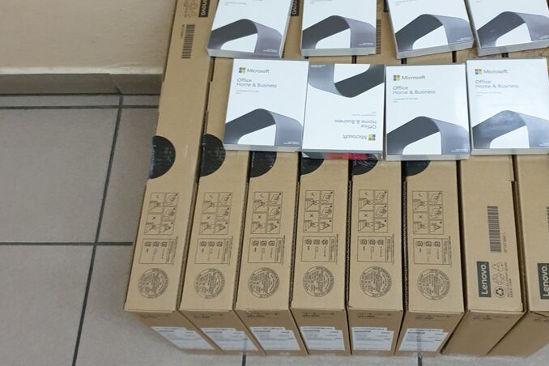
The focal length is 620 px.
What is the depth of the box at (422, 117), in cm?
89.7
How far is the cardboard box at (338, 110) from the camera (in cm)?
91.0
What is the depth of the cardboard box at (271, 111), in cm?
92.4
